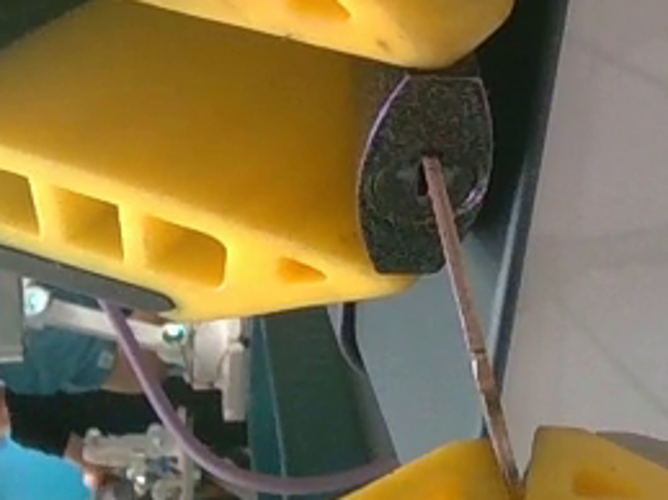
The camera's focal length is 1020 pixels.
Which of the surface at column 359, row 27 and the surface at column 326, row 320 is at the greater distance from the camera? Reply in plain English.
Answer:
That would be the surface at column 326, row 320.
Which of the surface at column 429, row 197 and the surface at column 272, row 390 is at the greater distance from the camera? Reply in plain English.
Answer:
That would be the surface at column 272, row 390.
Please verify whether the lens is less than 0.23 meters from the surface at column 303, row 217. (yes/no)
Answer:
Yes
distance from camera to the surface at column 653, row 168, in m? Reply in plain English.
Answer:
Its depth is about 0.109 meters.
